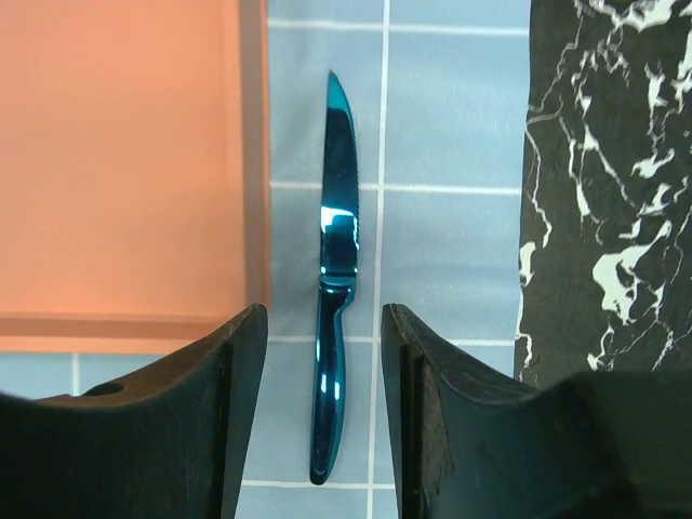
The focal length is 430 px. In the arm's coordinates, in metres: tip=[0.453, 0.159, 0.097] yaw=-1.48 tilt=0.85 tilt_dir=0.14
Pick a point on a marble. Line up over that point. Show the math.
Marble: at (607, 243)
Where the gripper would land: (334, 291)
Offset right in the picture ≈ 0.145 m
Offset up in the picture ≈ 0.026 m
Picture right, in the arm's axes = (cos(yaw), sin(yaw)) = (cos(-1.48), sin(-1.48)) = (0.091, -0.996)
Picture up, in the arm's axes = (-sin(yaw), cos(yaw)) = (0.996, 0.091)
Move = offset right × picture right + offset up × picture up = 0.145 × (0.091, -0.996) + 0.026 × (0.996, 0.091) = (0.039, -0.142) m
Goal = tip + move = (0.453, 0.159) + (0.039, -0.142) = (0.492, 0.017) m
Distance to move = √(0.039² + (-0.142)²) = 0.147 m
Lined up to begin with (within 0.02 m)? 0.147 ≥ 0.02, so no
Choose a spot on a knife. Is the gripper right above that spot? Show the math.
Knife: at (340, 175)
Where the gripper would land: (334, 291)
Offset right in the picture ≈ 0.002 m
Offset up in the picture ≈ 0.060 m
Picture right, in the arm's axes = (cos(yaw), sin(yaw)) = (cos(-1.48), sin(-1.48)) = (0.091, -0.996)
Picture up, in the arm's axes = (-sin(yaw), cos(yaw)) = (0.996, 0.091)
Move = offset right × picture right + offset up × picture up = 0.002 × (0.091, -0.996) + 0.060 × (0.996, 0.091) = (0.060, 0.003) m
Goal = tip + move = (0.453, 0.159) + (0.060, 0.003) = (0.513, 0.162) m
Distance to move = √(0.060² + 0.003²) = 0.060 m
Lined up (within 0.02 m)? 0.060 ≥ 0.02, so no
